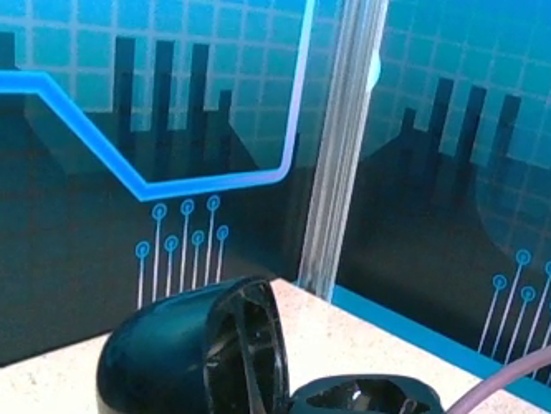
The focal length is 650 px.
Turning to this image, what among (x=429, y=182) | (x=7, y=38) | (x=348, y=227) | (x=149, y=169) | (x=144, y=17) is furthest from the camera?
(x=348, y=227)

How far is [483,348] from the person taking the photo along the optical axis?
0.758 meters

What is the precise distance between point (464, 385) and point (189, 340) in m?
0.667

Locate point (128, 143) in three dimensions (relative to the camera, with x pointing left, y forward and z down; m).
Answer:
(0.138, 0.643, -0.059)

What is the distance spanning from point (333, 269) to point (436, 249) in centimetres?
16.1

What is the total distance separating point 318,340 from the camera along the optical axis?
0.729 m

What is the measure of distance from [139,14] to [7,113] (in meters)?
0.147

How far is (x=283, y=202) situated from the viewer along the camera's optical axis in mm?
832

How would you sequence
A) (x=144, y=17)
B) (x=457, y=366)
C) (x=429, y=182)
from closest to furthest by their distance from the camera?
(x=144, y=17) < (x=457, y=366) < (x=429, y=182)

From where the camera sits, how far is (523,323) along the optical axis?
71.7 cm

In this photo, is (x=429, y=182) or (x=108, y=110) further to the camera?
(x=429, y=182)

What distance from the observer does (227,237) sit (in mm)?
779

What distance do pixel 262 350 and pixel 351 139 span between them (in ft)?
2.517

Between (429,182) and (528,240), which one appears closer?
(528,240)

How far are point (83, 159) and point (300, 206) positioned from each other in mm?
322

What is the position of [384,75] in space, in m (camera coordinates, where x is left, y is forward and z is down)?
(-0.137, 0.808, -0.163)

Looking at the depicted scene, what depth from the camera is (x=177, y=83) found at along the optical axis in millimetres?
663

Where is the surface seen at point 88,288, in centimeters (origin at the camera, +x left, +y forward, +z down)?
(18.2, 65.8, 8.2)

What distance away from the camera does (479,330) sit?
2.494 feet

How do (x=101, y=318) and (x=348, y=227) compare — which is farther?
(x=348, y=227)

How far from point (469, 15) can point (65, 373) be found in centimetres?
56.3

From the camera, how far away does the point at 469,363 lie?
2.418 feet

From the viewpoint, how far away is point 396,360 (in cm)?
70.3
